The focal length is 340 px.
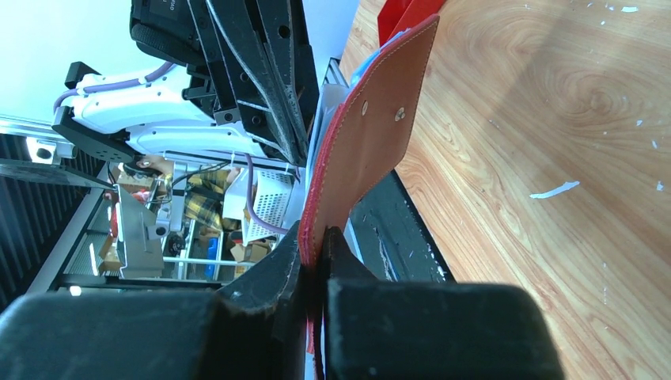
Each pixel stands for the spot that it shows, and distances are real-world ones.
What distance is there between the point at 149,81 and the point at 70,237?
5083 millimetres

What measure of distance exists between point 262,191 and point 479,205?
71.3 centimetres

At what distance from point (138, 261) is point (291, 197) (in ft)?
1.320

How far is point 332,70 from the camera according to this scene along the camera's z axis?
73.8cm

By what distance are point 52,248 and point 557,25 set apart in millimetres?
5340

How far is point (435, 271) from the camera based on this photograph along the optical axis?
0.314m

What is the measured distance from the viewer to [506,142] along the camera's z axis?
255 millimetres

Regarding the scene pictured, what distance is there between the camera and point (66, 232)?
14.235 feet

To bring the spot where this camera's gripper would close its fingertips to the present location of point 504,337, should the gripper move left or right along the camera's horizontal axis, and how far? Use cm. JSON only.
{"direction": "right", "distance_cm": 2.2}

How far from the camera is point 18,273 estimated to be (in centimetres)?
359.0

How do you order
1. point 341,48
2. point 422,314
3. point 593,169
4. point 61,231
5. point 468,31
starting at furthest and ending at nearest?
1. point 61,231
2. point 341,48
3. point 468,31
4. point 593,169
5. point 422,314

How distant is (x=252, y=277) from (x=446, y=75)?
317 mm

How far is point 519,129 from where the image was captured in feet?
0.804

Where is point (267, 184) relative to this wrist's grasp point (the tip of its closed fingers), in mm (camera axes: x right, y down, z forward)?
(-167, -29, 770)

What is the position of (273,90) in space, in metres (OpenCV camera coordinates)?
(-0.033, -0.055, 0.193)

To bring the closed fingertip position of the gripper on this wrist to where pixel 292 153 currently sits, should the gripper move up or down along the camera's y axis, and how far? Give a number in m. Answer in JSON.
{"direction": "up", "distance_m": 0.039}

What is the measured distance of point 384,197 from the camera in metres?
0.431

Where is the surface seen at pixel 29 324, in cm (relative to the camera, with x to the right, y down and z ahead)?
(-2.8, 1.3, 3.1)

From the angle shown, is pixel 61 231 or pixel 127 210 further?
pixel 61 231

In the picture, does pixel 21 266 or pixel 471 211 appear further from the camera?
pixel 21 266

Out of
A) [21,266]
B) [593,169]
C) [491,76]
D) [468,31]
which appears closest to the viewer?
[593,169]

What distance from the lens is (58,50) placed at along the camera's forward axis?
663mm

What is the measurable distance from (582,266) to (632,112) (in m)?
0.086

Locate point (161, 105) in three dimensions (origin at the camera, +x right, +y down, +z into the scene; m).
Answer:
(-0.194, -0.093, 0.383)

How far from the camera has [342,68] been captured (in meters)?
0.679

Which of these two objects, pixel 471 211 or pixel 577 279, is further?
pixel 471 211

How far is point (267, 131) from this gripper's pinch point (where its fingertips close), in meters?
0.110
